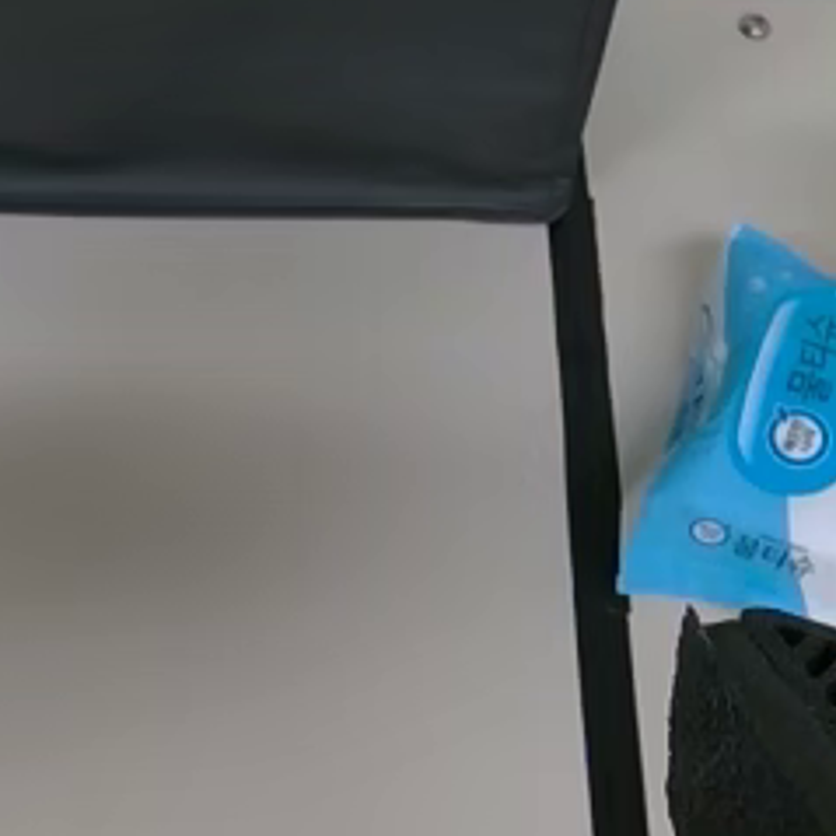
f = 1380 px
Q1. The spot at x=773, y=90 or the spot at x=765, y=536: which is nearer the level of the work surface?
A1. spot at x=773, y=90

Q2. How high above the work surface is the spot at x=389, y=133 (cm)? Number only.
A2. 3.8

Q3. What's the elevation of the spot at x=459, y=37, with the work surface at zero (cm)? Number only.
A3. 8.6

